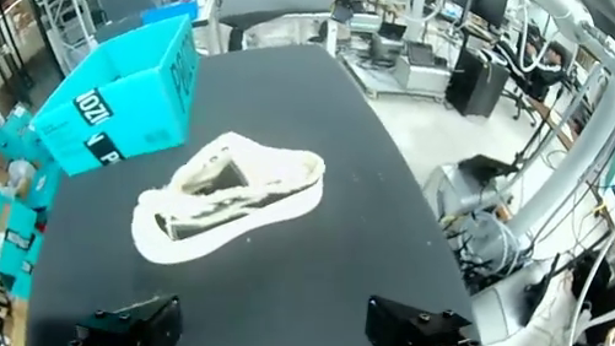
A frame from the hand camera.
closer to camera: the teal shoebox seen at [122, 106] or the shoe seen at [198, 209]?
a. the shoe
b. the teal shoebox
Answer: a.
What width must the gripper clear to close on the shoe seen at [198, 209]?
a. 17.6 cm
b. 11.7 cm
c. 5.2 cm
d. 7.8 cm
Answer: b.
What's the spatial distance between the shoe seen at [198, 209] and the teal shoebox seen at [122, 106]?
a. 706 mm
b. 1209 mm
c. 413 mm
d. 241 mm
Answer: d.
